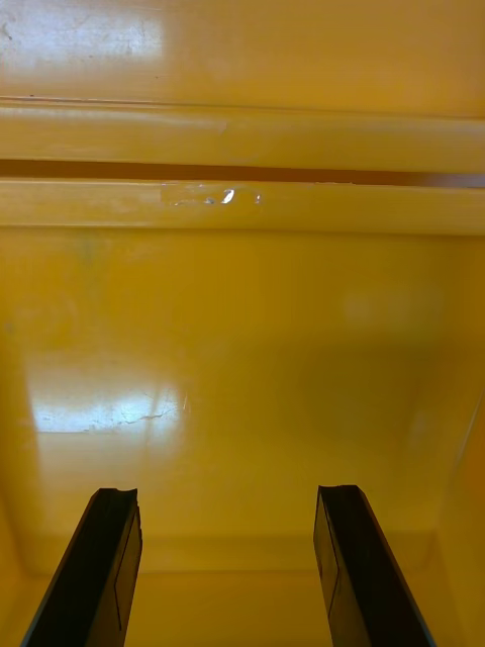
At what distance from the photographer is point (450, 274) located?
203 millimetres

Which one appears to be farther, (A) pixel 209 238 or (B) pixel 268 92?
(A) pixel 209 238

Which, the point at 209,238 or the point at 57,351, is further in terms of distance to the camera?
the point at 57,351

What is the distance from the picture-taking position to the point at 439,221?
12.7cm

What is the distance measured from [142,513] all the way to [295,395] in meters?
0.134

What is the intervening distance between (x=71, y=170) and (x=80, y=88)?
7.2cm

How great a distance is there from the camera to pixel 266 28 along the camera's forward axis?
159mm

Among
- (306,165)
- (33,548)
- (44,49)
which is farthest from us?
(33,548)

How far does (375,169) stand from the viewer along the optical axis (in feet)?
0.393

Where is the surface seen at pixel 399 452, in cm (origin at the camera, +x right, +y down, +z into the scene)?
(10.6, 8.8, 25.0)

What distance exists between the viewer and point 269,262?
0.650 feet

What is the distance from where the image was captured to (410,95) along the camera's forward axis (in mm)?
170

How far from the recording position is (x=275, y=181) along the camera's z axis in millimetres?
121

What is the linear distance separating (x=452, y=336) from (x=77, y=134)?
206 mm

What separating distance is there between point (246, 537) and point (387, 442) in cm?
12.0

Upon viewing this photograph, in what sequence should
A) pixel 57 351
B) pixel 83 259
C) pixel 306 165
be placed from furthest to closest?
pixel 57 351, pixel 83 259, pixel 306 165

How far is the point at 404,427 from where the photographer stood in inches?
9.52

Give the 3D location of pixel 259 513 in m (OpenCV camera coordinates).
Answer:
(0.018, 0.135, 0.268)

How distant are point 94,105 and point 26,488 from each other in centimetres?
23.2

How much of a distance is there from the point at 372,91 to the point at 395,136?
0.069m

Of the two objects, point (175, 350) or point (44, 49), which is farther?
point (175, 350)

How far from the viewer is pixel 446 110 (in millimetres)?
173

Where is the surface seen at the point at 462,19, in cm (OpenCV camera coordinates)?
(9.3, -11.9, 15.9)
